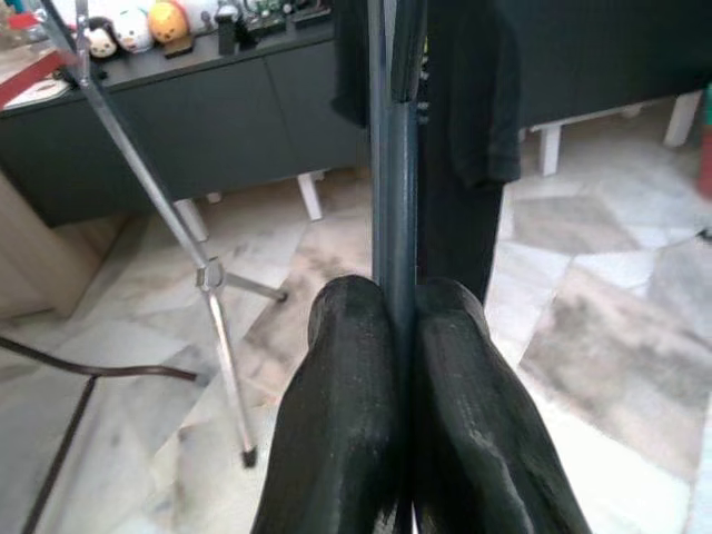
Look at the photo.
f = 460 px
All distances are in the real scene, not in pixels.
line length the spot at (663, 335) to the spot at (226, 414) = 0.915 meters
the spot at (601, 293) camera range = 0.997 meters
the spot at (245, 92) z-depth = 1.073 meters
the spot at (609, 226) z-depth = 1.137 meters
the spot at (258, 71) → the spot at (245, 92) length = 0.063 meters
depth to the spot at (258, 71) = 1.039 meters
